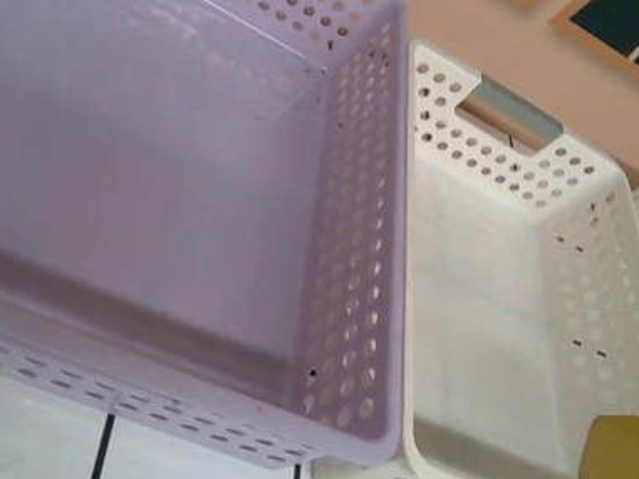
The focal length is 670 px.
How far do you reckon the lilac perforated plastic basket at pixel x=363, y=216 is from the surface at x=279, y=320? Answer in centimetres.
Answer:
7.4 centimetres
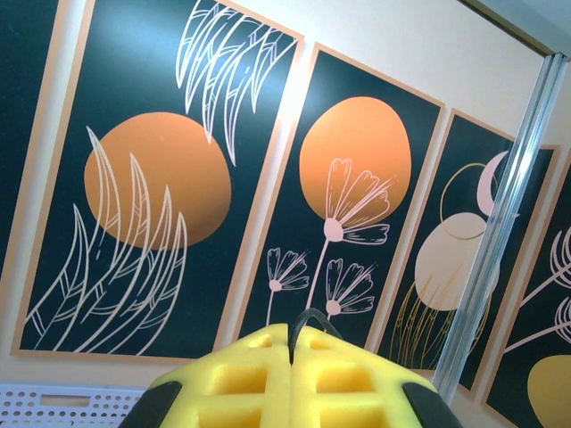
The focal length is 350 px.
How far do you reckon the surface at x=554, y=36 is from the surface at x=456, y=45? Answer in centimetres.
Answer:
25.7 centimetres
